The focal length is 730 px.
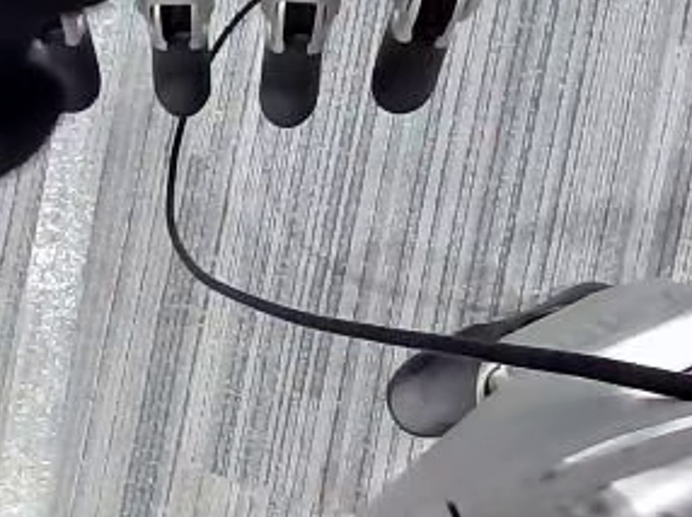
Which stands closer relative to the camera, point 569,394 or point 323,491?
point 569,394

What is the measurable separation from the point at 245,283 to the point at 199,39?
0.44m

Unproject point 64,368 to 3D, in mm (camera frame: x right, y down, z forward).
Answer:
(-249, 100, 618)

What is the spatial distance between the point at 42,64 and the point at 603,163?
22.70 inches

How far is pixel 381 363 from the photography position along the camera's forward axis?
0.59m

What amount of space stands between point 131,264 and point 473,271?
0.916 feet

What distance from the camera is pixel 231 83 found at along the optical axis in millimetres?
630

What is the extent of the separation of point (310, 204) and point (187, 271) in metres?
0.12

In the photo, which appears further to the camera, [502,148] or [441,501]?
[502,148]

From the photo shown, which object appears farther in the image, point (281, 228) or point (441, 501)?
point (281, 228)

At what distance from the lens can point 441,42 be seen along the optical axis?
0.17 metres

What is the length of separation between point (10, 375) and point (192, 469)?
0.19m

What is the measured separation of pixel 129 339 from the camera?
61.5 cm

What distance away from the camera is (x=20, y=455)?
0.62 metres

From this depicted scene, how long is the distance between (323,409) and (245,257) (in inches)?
5.45

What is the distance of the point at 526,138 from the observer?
1.976ft

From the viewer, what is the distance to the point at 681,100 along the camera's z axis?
0.60 m

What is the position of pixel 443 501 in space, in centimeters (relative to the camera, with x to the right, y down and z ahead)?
(2.4, 6.4, 20.7)

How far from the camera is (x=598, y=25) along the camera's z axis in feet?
1.98

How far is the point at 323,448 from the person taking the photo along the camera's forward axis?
593 millimetres

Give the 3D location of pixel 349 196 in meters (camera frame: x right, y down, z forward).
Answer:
(0.001, -0.050, 0.610)
